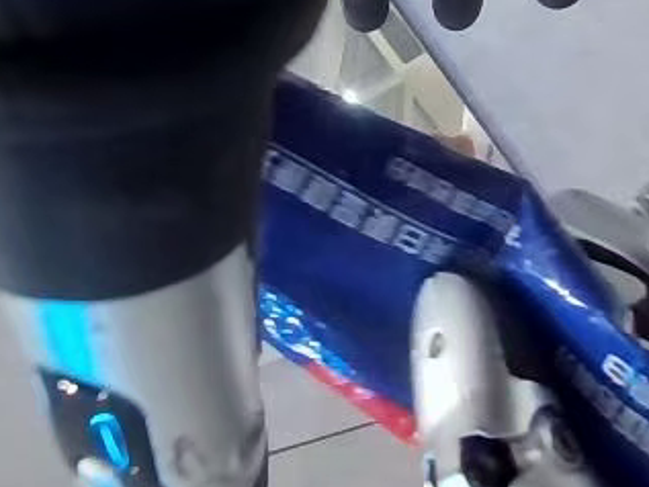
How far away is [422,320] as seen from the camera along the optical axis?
0.107 m

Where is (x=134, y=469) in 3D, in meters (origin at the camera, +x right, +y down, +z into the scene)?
(-0.023, 0.027, 0.080)

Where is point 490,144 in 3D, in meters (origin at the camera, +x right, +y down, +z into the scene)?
(0.154, -0.093, 0.559)

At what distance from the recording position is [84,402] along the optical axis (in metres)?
0.079

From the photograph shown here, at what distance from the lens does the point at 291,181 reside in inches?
4.71

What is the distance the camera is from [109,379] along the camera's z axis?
0.068 meters

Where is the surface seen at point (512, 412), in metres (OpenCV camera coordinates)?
(0.028, 0.025, 0.095)

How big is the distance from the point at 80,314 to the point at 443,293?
0.063 meters

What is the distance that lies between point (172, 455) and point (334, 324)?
44mm

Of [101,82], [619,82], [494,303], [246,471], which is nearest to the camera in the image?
[101,82]

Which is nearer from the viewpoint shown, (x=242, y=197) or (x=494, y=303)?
(x=242, y=197)

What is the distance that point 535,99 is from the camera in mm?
519

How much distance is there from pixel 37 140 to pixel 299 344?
78mm

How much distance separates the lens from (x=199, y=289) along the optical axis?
0.219 ft

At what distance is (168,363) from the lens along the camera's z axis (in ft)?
0.232

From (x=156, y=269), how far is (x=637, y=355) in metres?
0.076

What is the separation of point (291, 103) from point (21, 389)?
0.930 m

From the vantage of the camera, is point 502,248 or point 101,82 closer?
point 101,82

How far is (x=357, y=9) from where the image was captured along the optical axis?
0.188m

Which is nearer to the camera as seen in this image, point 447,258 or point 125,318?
point 125,318

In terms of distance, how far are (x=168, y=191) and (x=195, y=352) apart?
0.020 m

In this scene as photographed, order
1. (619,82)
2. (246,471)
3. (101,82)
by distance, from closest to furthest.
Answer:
1. (101,82)
2. (246,471)
3. (619,82)

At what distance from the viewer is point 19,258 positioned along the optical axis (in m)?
0.062
